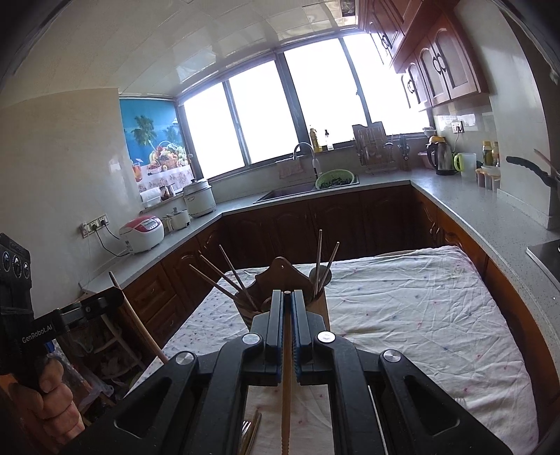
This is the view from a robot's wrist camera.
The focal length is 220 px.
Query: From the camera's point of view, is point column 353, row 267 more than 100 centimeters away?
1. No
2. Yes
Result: 1
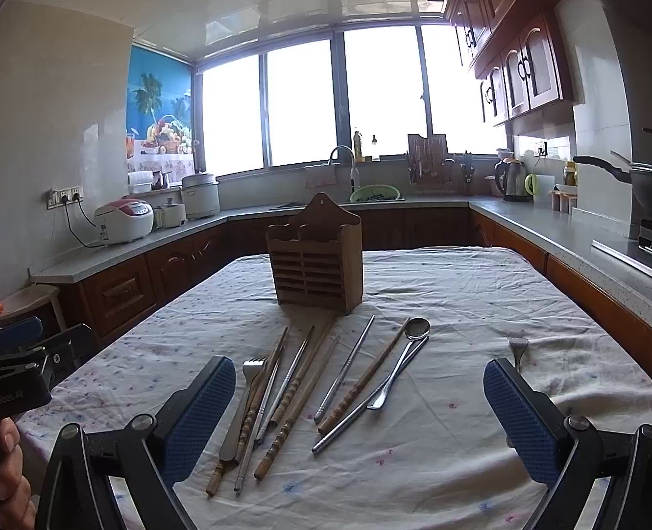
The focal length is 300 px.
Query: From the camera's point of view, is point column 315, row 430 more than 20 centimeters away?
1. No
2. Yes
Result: 2
